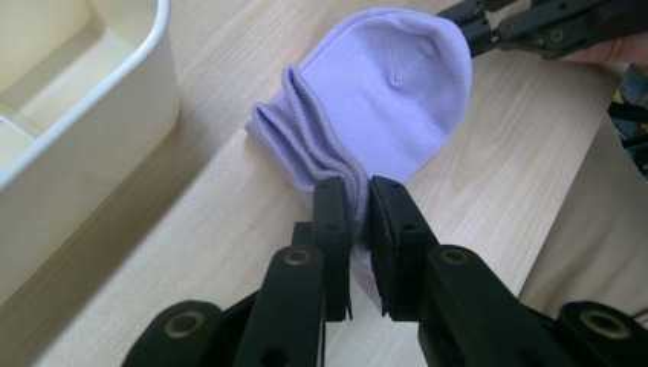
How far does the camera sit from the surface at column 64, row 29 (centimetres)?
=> 14.6 cm
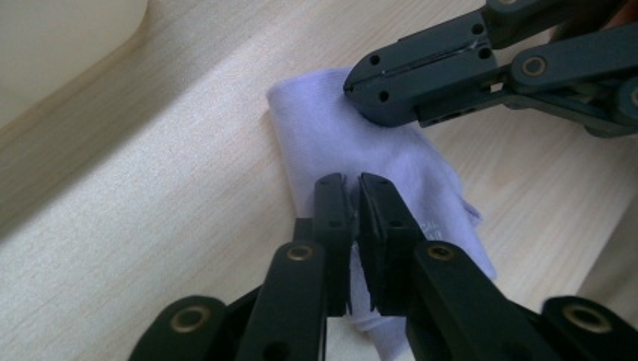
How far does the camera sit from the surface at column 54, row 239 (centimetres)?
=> 9.9 cm
